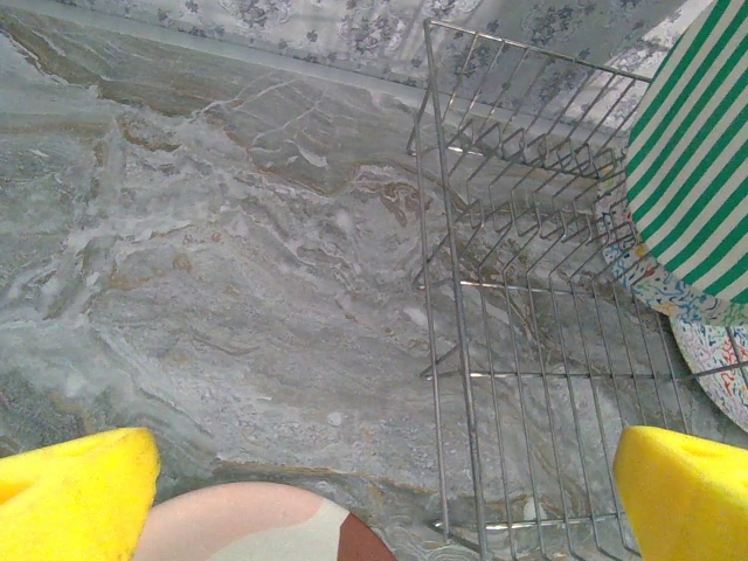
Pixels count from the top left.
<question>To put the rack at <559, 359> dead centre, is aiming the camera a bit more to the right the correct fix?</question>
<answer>yes</answer>
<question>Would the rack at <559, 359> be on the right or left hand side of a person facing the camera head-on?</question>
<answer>left</answer>
